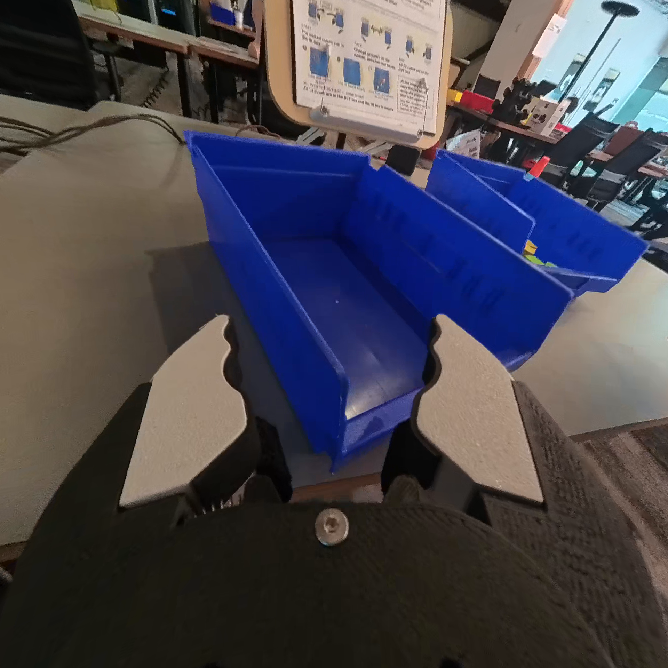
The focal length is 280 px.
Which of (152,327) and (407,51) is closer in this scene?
(152,327)

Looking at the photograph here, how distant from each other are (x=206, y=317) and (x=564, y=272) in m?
0.447

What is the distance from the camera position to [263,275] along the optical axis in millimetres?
167

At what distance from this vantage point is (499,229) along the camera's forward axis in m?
0.373

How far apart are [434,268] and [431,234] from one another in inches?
1.34

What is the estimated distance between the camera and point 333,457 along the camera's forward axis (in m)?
0.147

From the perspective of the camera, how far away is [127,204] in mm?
328

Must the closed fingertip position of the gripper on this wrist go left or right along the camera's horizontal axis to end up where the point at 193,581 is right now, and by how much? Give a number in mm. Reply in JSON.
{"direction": "left", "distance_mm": 21}

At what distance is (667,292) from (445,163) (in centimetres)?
54.1

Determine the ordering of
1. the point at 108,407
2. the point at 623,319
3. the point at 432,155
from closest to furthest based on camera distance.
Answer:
the point at 108,407
the point at 623,319
the point at 432,155

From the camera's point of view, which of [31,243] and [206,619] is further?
[31,243]

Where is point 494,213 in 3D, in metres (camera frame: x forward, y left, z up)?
(0.380, -0.218, 0.164)

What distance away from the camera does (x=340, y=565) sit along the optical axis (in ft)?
0.147

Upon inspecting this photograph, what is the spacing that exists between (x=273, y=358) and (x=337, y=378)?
0.103 metres

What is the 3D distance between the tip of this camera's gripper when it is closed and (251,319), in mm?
113

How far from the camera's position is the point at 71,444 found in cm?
15.7

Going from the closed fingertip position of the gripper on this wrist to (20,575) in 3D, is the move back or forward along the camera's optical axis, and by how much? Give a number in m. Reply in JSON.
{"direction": "back", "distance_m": 0.096}

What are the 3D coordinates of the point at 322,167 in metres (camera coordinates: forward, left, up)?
(0.318, 0.013, 0.189)

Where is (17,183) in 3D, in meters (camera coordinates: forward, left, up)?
(0.305, 0.344, 0.164)

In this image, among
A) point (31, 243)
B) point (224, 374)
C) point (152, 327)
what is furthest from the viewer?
point (31, 243)

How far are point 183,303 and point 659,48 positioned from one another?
8594mm

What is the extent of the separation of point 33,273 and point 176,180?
24.0cm

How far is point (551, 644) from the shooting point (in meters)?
0.038

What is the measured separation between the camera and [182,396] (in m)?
0.081

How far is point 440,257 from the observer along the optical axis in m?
0.284

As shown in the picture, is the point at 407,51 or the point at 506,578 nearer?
the point at 506,578

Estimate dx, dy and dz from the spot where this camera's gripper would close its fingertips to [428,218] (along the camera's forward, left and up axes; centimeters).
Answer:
(14.3, -9.7, 10.8)
